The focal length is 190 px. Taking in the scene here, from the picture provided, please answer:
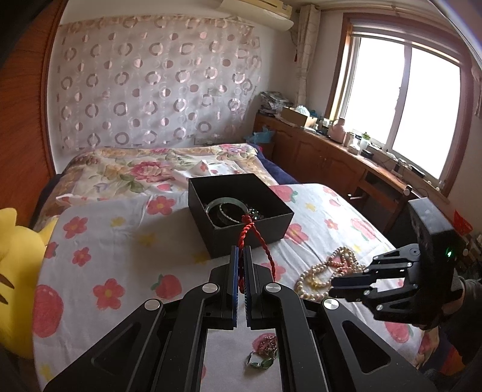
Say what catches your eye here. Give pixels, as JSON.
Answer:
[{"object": "red cord bracelet", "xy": [245, 232]}, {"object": "yellow plush toy", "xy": [15, 259]}]

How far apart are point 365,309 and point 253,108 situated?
2309 millimetres

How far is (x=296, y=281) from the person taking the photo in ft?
0.771

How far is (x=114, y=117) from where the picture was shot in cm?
139.4

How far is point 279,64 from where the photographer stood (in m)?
1.816

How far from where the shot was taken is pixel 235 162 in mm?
1216

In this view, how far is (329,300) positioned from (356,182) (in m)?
1.445

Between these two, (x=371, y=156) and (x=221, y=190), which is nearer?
(x=221, y=190)

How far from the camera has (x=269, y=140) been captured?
1.913 metres

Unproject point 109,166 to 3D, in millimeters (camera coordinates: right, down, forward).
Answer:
(-759, -220, 856)

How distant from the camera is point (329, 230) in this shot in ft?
1.128

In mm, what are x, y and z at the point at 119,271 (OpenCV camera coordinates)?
(-156, 86, 192)

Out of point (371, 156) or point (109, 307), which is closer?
point (109, 307)

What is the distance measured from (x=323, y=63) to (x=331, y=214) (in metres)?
2.129

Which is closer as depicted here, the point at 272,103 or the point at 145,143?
the point at 145,143

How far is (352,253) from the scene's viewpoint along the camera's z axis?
0.953 feet

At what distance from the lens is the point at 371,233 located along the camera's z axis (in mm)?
362

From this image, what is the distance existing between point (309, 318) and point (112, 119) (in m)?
2.084
